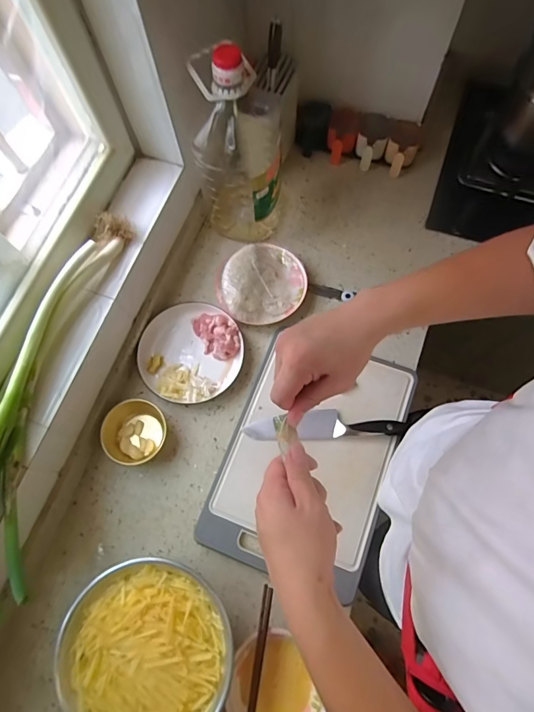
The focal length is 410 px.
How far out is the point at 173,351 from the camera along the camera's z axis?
0.80 metres

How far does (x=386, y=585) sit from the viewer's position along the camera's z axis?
59.6 centimetres

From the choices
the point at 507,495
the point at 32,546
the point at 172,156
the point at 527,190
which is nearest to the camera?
the point at 507,495

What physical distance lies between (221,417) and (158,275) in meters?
0.31

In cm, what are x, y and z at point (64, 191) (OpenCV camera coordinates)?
(-37.6, -30.5, 76.5)

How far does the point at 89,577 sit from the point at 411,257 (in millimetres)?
868

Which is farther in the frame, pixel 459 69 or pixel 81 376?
pixel 459 69

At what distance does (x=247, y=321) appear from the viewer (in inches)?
31.56

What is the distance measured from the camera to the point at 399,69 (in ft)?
2.73

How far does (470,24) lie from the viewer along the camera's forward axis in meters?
1.08

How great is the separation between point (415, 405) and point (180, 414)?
1.00m

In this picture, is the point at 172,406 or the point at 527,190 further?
the point at 527,190

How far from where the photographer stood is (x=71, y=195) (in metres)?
0.76

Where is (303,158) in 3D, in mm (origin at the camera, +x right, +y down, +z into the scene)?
(84, -452, 949)

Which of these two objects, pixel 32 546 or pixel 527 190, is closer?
pixel 32 546

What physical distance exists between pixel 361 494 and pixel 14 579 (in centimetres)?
53.8

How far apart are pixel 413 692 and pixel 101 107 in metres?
0.91

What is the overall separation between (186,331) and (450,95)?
35.59 inches

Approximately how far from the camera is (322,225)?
2.948 ft

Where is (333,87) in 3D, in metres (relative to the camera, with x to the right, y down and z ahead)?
(0.139, -0.561, 0.870)

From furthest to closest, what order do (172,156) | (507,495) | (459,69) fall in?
1. (459,69)
2. (172,156)
3. (507,495)

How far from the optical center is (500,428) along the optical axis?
36.1 centimetres

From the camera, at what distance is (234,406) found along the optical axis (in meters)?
0.77
